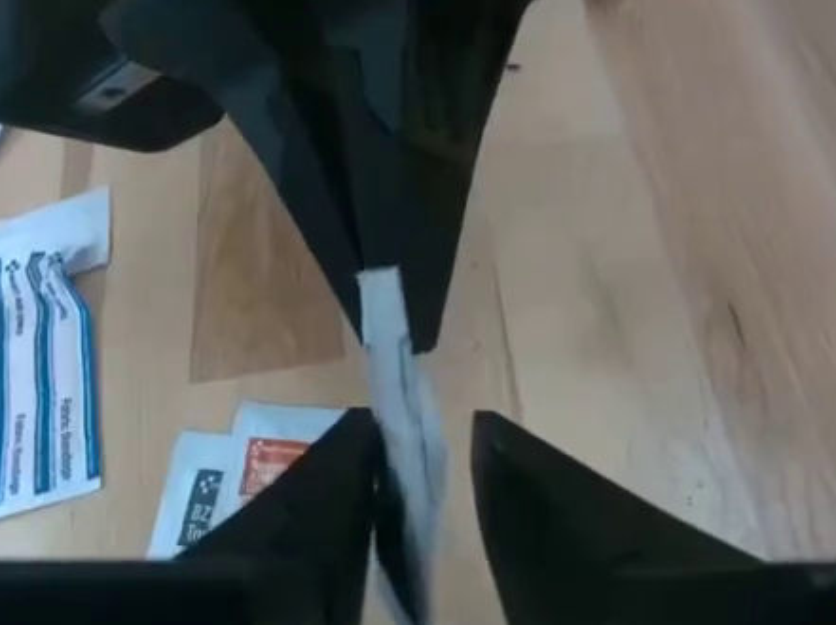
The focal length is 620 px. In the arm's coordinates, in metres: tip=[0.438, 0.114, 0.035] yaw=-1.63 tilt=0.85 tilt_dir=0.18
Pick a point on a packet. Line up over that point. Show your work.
Packet: at (399, 394)
Spot straight below the gripper: (426, 432)
Error right in the image ≈ 0.000 m
Error up in the image ≈ 0.000 m
Image right, in the arm's axes = (cos(yaw), sin(yaw)) = (cos(-1.63), sin(-1.63)) = (-0.059, -0.998)
Image up, in the arm's axes = (-sin(yaw), cos(yaw)) = (0.998, -0.059)
Move = error right × image right + error up × image up = 0.000 × (-0.059, -0.998) + 0.000 × (0.998, -0.059) = (0.000, 0.000) m
Target = tip + move = (0.438, 0.114) + (0.000, 0.000) = (0.438, 0.114) m
Distance to move = √(0.000² + 0.000²) = 0.000 m
Lined up already (within 0.02 m)? 0.000 < 0.02, so yes
